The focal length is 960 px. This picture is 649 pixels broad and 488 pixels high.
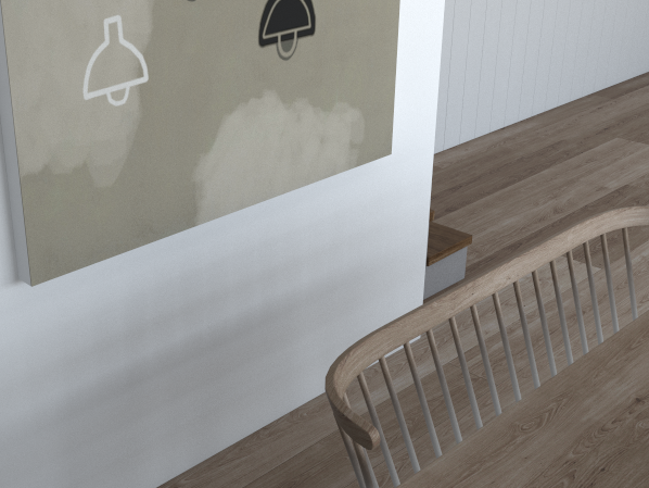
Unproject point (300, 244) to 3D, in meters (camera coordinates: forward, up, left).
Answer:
(2.91, 0.00, 0.08)

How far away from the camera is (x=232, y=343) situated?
2.81 metres

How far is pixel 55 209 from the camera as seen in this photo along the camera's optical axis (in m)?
2.12

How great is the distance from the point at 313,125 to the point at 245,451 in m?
1.01

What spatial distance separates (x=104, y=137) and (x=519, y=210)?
2.95m

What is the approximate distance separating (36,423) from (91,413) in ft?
0.56

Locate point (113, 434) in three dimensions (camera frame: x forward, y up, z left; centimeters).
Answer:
(255, -51, 57)

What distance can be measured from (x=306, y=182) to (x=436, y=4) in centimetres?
76

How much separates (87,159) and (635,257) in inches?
112

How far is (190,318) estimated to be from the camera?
8.67ft

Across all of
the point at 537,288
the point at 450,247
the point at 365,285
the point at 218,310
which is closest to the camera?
the point at 537,288

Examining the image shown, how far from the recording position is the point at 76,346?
7.75 feet

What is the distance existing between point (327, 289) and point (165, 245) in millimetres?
737

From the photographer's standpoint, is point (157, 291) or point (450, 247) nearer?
point (157, 291)

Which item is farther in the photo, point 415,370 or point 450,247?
point 450,247

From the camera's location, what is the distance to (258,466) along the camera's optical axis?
9.36 feet

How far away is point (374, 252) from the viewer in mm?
3213

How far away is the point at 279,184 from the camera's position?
2668 millimetres

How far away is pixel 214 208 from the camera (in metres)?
2.50

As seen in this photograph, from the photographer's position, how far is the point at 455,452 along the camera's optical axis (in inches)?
67.3

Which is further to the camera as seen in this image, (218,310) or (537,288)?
(218,310)

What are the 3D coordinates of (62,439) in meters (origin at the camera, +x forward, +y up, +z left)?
(2.42, -0.50, 0.67)

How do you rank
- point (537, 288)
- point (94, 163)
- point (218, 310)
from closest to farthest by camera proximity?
point (94, 163) → point (537, 288) → point (218, 310)
